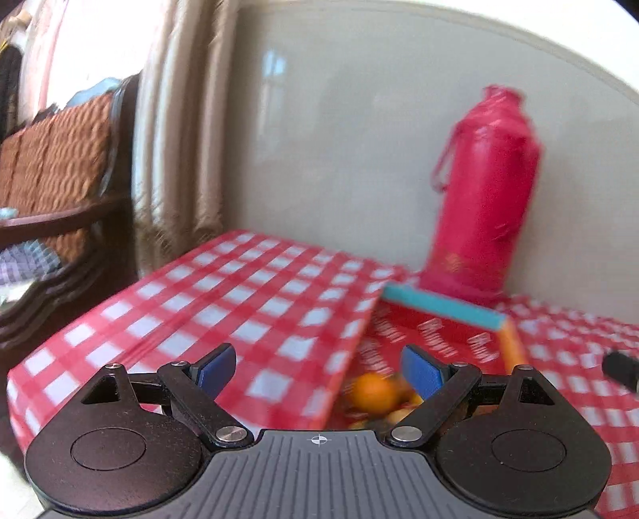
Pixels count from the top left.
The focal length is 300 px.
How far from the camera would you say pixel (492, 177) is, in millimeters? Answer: 352 millimeters, roughly.
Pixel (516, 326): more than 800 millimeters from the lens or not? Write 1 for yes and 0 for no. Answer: 0
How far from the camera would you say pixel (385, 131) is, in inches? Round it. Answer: Close to 20 inches.
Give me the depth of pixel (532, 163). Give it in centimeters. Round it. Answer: Its depth is about 29 centimeters.
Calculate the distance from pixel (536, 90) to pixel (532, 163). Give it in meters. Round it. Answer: That's roughly 0.27 meters.
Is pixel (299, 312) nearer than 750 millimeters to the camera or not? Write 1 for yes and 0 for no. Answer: 1
